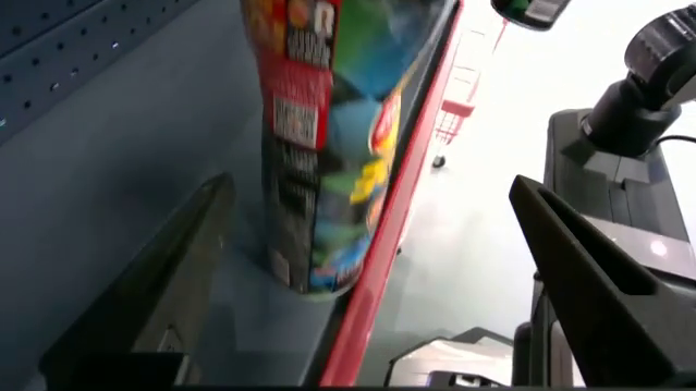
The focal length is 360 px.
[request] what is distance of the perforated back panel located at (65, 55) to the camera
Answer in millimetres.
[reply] 303 mm
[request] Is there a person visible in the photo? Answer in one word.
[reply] No
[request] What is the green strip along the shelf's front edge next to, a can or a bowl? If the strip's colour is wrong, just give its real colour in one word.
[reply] Red
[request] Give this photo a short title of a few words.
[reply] Colourful container on a store shelf
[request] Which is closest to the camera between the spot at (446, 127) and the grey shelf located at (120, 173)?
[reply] the grey shelf located at (120, 173)
